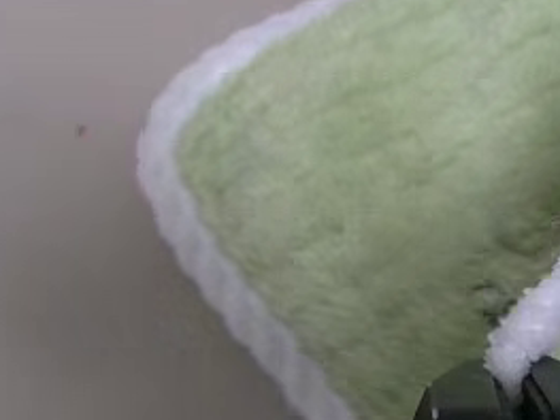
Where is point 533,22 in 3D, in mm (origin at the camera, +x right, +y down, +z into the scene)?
(54, -40, 180)

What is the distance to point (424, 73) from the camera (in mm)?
171

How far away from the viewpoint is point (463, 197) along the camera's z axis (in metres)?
0.15

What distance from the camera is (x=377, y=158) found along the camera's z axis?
16.0cm

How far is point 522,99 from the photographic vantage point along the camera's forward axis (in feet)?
0.55

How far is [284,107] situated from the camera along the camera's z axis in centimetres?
16.9

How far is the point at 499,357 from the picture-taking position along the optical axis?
8.6 centimetres

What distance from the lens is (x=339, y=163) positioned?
0.16 meters

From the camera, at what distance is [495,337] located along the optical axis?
0.09 meters

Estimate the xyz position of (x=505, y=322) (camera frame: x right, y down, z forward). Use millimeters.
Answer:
(24, 12, 89)

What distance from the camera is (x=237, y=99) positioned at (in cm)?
17.2

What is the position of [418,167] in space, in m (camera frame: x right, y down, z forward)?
(0.026, -0.008, 0.159)
